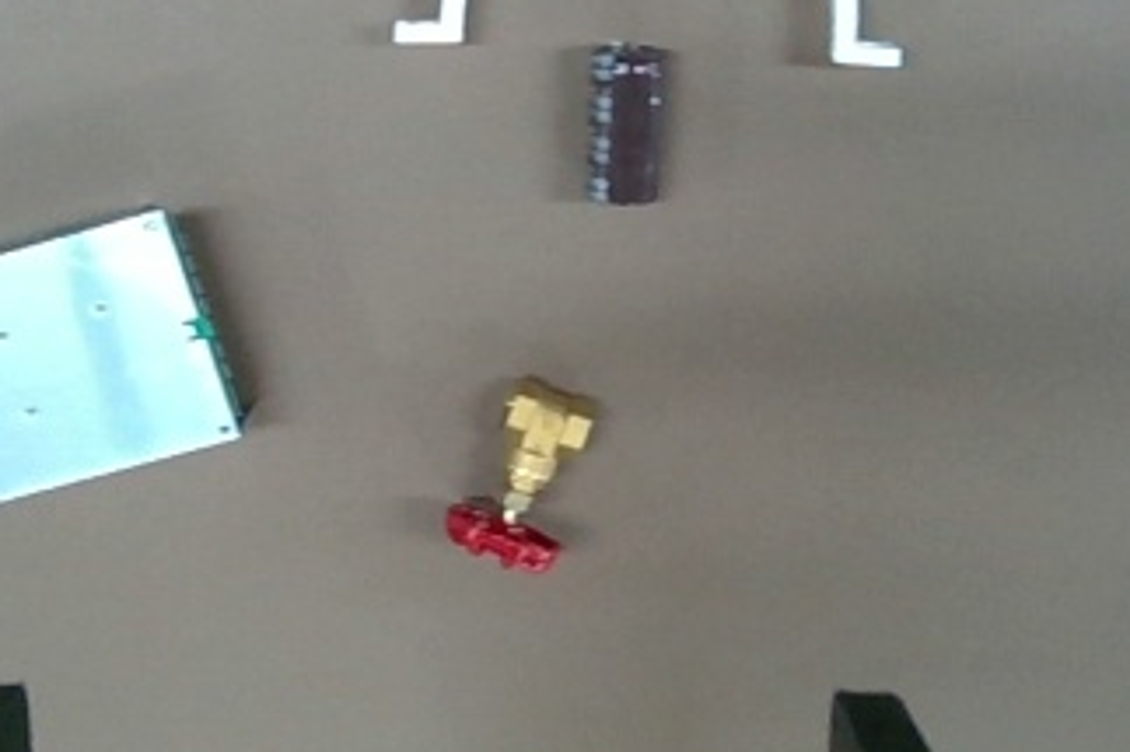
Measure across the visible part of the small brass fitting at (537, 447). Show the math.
True span: about 5.8 cm
Endpoints: (510, 520), (559, 393)
Span in the image = sqrt((559 - 510)^2 + (520 - 393)^2) = 136 px
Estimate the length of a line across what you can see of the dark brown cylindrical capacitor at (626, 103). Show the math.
True span: about 6.4 cm
Endpoints: (622, 205), (629, 44)
Span in the image = sqrt((629 - 622)^2 + (205 - 44)^2) = 161 px
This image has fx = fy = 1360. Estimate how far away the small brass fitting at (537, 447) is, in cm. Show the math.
Depth = focal length * true span / span in the image = 1360 * 5.8 / 136 = 58.0 cm
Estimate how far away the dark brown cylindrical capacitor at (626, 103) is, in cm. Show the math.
Depth = focal length * true span / span in the image = 1360 * 6.4 / 161 = 54.1 cm
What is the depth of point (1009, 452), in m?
0.595
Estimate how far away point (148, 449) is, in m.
0.549
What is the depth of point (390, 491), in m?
0.595
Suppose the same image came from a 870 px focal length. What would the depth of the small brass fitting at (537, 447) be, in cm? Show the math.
Depth = focal length * true span / span in the image = 870 * 5.8 / 136 = 37.1 cm
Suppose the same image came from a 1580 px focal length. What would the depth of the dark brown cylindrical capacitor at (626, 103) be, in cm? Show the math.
Depth = focal length * true span / span in the image = 1580 * 6.4 / 161 = 62.8 cm
